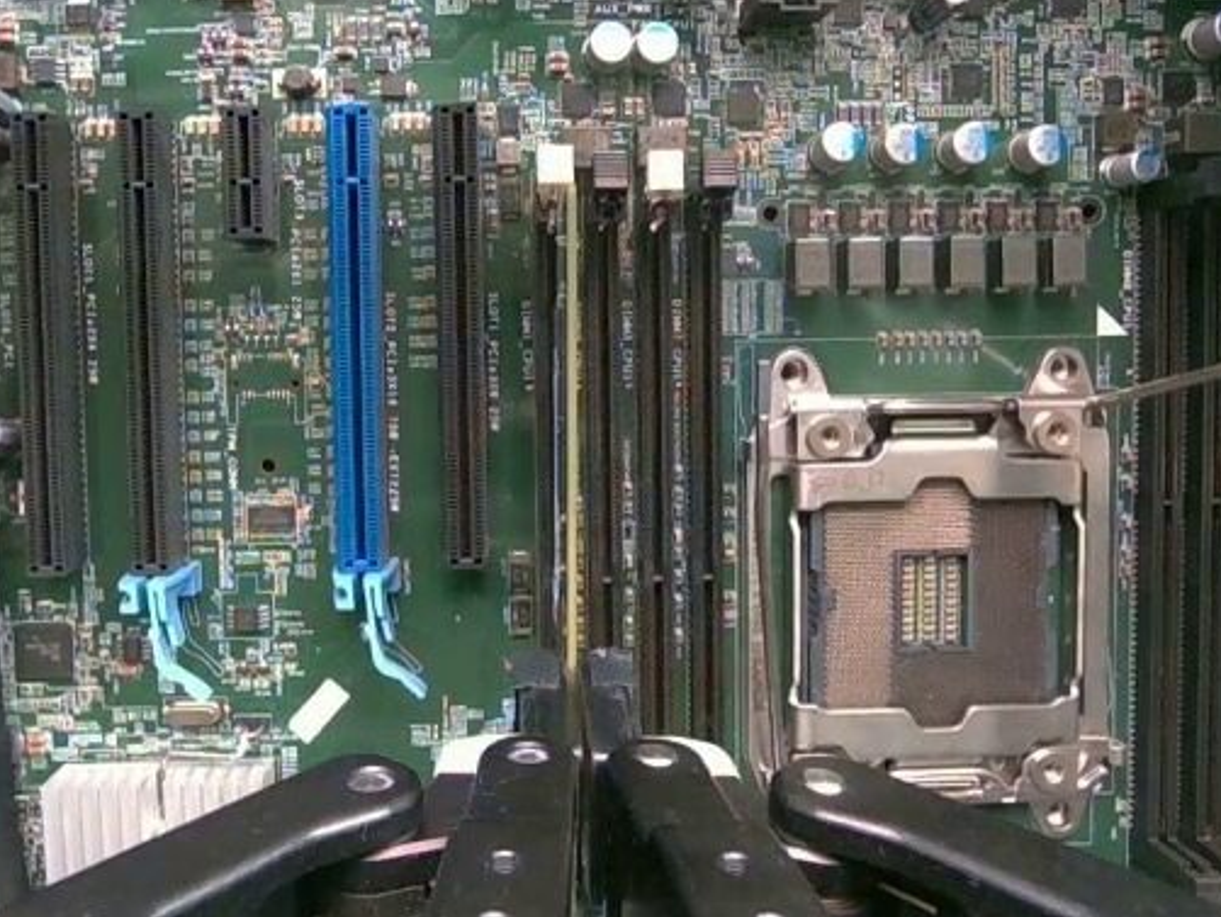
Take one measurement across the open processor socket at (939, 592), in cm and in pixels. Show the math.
Real size ≈ 7.7 cm
Edge pixels: (746, 595), (1109, 591)
Apparent size = √((1109 − 746)² + (595 − 591)²) = 363 px
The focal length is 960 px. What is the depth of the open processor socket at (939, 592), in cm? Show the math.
Distance from the camera = focal length × real size ÷ apparent size = 960 × 7.7 ÷ 363 = 20.4 cm
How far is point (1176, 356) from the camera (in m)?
0.197
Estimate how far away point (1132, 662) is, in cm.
20.1
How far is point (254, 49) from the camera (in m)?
0.193
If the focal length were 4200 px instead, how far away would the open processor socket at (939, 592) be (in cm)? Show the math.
Distance from the camera = focal length × real size ÷ apparent size = 4200 × 7.7 ÷ 363 = 89.1 cm
